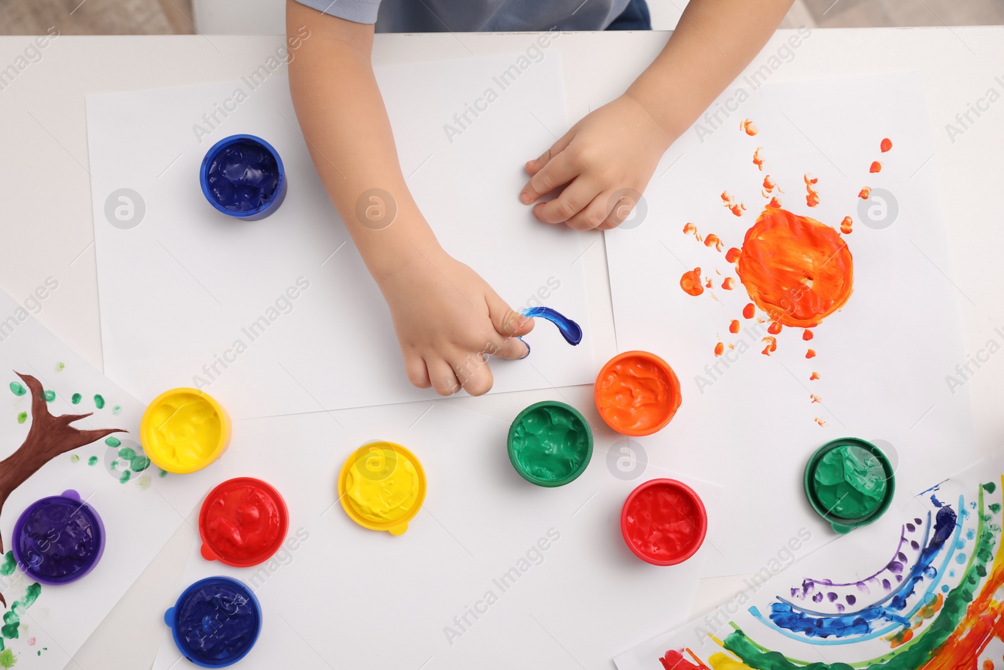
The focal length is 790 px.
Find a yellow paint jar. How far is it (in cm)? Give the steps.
Position in the image: (381, 486)
Opposite edges: (371, 442), (394, 534)
Size in the image = sqrt((394 - 371)^2 + (534 - 442)^2) = 95 px
Actual size ≈ 5.7 cm
Depth = focal length * actual size / size in the image = 790 * 5.7 / 95 = 47.4 cm
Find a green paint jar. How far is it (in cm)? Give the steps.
Position in the image: (849, 483)
Opposite edges: (838, 439), (859, 524)
Size in the image = sqrt((859 - 838)^2 + (524 - 439)^2) = 88 px
Actual size ≈ 5.3 cm
Depth = focal length * actual size / size in the image = 790 * 5.3 / 88 = 47.6 cm
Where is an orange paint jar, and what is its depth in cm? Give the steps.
Position in the image: (637, 393)
Opposite edges: (597, 381), (679, 407)
Size in the image = sqrt((679 - 597)^2 + (407 - 381)^2) = 86 px
Actual size ≈ 5.2 cm
Depth = focal length * actual size / size in the image = 790 * 5.2 / 86 = 47.8 cm
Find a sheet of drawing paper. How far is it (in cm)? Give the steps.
Position in the image: (304, 254)
Opposite edges: (100, 270), (577, 234)
Size in the image = sqrt((577 - 100)^2 + (270 - 234)^2) = 478 px
Actual size ≈ 29.5 cm
Depth = focal length * actual size / size in the image = 790 * 29.5 / 478 = 48.8 cm
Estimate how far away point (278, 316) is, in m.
0.482
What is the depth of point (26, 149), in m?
0.491
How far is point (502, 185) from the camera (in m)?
0.494
